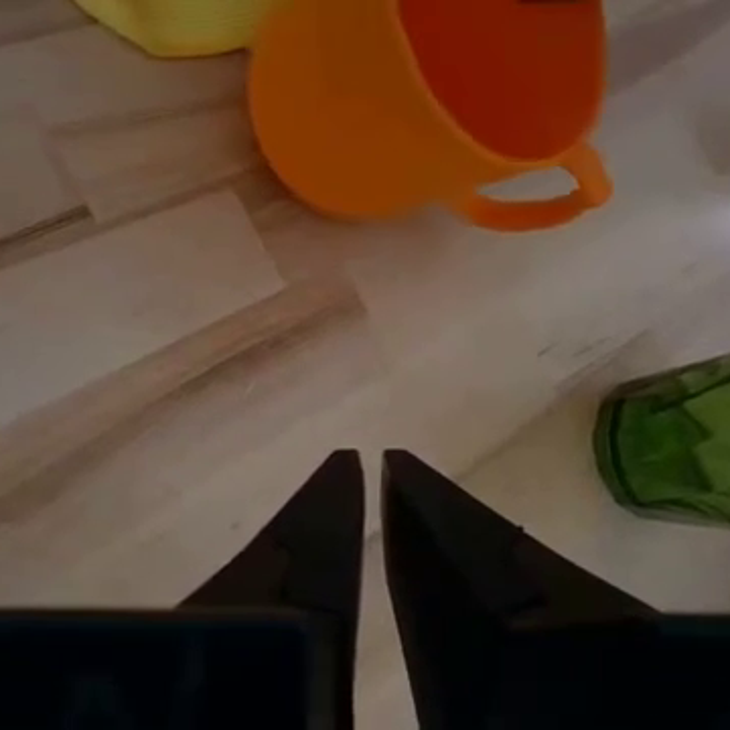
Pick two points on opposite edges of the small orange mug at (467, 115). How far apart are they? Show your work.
Physical size: about 11.0 cm
Edge pixels: (252, 115), (597, 115)
Size in pixels = 597 - 252 = 345 px
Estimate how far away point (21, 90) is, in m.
0.215
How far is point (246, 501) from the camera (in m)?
0.221
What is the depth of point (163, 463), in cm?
21.2
